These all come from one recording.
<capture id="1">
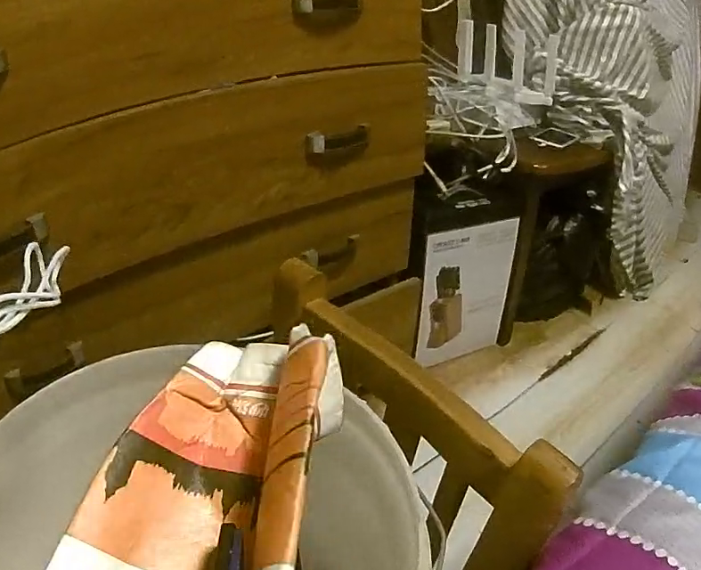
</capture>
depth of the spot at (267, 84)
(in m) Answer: 0.627 m
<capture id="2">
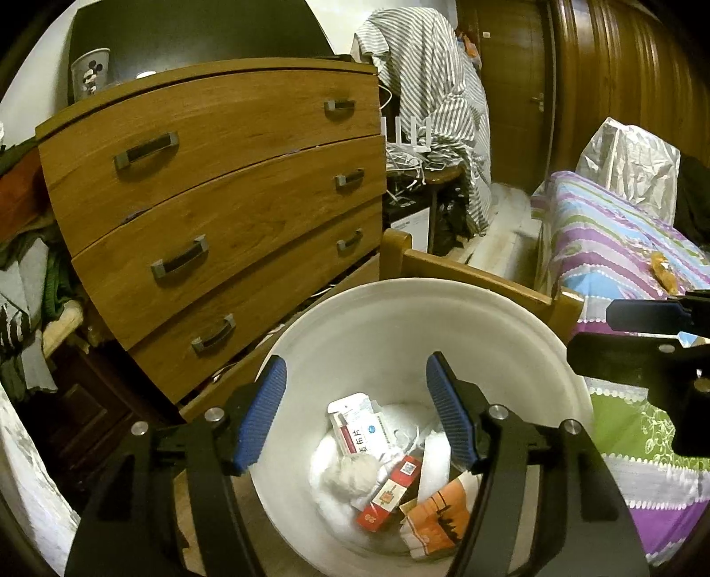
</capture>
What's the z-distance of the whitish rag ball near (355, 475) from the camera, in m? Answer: 0.225 m
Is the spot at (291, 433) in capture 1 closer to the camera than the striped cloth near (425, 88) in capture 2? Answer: yes
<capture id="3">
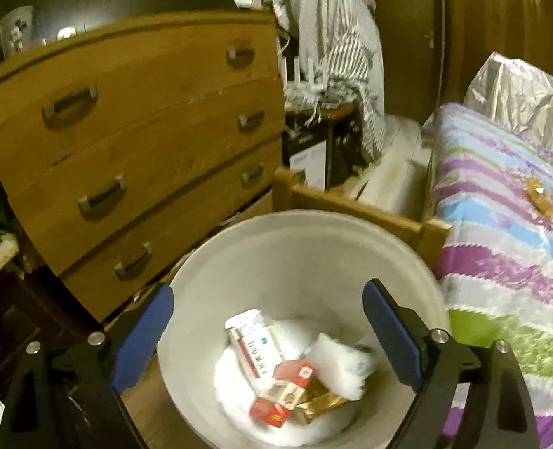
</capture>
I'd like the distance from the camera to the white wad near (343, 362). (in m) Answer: 0.250 m
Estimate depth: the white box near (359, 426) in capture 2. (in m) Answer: 0.281 m
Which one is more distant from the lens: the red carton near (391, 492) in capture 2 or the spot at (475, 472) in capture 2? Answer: the red carton near (391, 492) in capture 2
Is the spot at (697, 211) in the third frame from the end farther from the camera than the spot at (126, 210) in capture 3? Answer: yes
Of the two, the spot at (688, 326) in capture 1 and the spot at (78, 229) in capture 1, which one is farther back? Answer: the spot at (688, 326) in capture 1
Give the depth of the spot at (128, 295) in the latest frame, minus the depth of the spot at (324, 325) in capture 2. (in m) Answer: 0.290 m
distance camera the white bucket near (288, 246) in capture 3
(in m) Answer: 0.297 m
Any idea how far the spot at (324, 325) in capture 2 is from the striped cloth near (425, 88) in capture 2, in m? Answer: 1.318 m
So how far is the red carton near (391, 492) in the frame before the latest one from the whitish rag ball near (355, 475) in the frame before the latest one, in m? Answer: 0.040 m
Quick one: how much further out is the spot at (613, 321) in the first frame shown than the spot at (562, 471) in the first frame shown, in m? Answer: 1.062 m
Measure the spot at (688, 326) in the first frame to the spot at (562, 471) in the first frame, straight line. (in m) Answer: 1.382 m
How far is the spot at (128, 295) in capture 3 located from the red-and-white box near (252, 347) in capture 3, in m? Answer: 0.395 m
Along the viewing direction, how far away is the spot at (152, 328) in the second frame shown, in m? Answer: 0.362 m
